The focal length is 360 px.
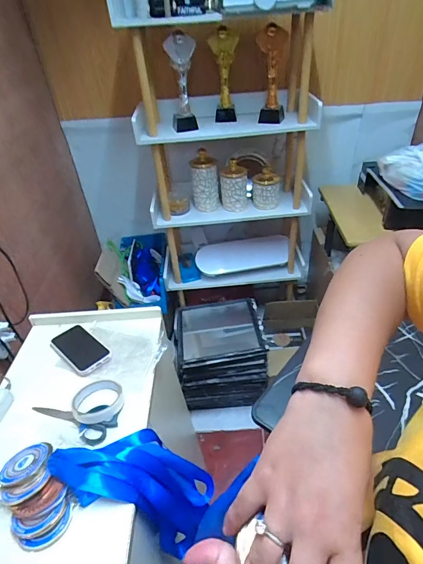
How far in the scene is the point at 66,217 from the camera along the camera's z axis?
1.448 m

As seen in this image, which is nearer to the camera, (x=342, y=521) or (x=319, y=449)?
(x=342, y=521)

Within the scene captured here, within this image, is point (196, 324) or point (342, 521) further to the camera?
point (196, 324)

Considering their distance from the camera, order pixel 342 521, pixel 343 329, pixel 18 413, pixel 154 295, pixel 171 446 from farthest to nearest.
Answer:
pixel 154 295
pixel 171 446
pixel 18 413
pixel 343 329
pixel 342 521

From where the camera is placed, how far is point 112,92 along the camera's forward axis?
1.273 m

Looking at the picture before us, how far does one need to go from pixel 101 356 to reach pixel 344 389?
593 mm

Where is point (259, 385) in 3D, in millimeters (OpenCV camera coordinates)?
(200, 427, 1461)

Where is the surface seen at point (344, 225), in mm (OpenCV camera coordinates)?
(492, -209, 1291)

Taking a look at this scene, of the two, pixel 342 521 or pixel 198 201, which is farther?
pixel 198 201

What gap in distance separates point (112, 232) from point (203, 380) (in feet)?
2.889

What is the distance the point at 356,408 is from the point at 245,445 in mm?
1327

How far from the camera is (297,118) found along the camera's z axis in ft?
4.110

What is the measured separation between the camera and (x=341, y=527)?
0.713 ft

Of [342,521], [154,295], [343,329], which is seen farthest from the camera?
[154,295]

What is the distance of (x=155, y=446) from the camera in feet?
1.993

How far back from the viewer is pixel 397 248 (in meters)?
0.360

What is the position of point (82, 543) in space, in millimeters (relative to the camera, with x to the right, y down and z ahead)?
(-173, 353, 487)

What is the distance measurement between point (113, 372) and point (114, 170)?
3.770 feet

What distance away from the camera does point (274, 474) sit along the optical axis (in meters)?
0.248

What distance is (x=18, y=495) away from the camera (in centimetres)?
52.7

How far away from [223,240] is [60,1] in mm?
1073

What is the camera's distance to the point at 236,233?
1748mm

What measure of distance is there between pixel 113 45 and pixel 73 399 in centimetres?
107.0
